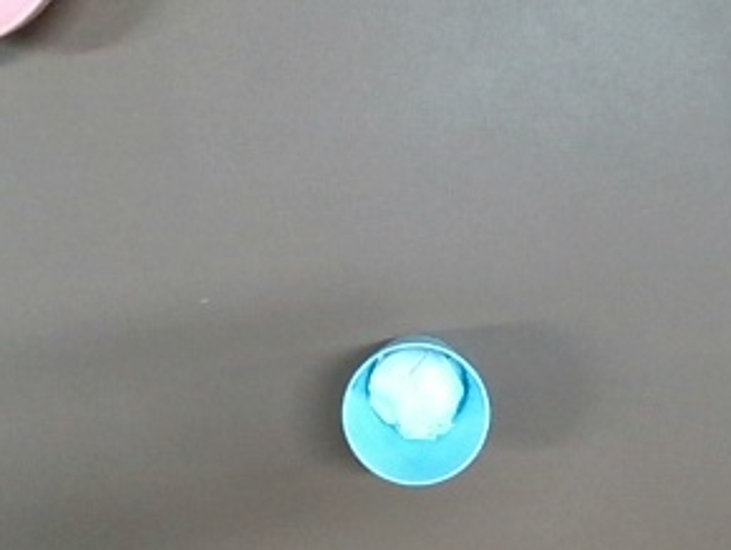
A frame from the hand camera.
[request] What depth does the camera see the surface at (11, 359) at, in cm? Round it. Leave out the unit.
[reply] 60
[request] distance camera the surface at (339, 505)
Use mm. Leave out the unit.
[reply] 598
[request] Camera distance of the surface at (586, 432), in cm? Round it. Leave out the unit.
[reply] 58
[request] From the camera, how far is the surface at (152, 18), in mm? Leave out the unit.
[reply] 570
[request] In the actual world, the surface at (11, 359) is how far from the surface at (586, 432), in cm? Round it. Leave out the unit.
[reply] 35
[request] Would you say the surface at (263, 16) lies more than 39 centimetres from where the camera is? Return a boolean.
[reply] true
